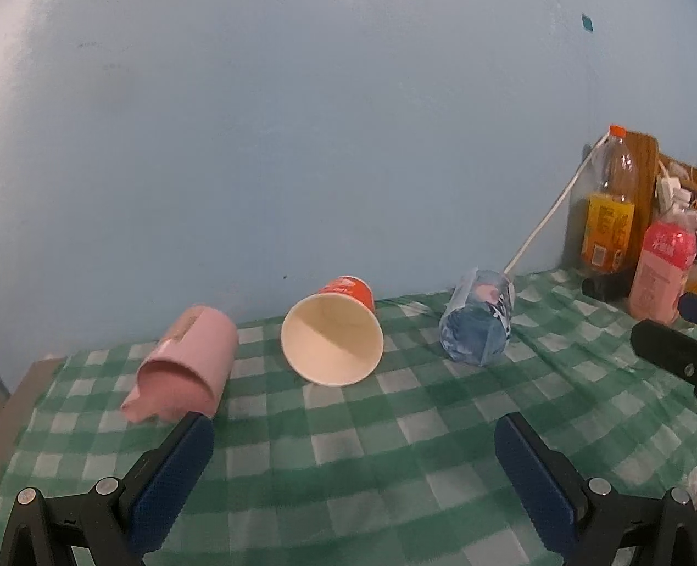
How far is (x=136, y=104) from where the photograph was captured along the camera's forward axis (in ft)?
0.917

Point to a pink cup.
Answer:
[187,365]

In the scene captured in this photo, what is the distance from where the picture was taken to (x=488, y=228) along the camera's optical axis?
1.500 feet

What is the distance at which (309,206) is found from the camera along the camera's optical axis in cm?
38.3

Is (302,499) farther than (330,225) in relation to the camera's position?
No

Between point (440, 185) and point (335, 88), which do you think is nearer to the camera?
point (335, 88)

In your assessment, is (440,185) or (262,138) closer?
(262,138)

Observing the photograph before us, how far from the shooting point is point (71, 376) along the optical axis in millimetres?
301

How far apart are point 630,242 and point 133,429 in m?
0.730

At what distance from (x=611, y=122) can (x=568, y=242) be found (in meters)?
0.269

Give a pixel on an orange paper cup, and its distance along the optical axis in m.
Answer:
(332, 332), 0.337 m

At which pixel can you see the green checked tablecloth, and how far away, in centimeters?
(355,472), 20.9 centimeters

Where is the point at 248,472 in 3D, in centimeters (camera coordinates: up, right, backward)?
(-13.6, -7.4, -20.9)

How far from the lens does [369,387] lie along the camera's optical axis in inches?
11.52

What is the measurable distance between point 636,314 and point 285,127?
525mm

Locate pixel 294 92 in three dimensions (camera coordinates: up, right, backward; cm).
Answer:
(21.1, -5.9, -32.6)

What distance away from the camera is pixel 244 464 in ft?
0.707

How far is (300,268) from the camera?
16.14 inches

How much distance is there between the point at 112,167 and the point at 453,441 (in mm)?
438

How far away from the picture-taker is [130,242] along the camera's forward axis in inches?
13.27
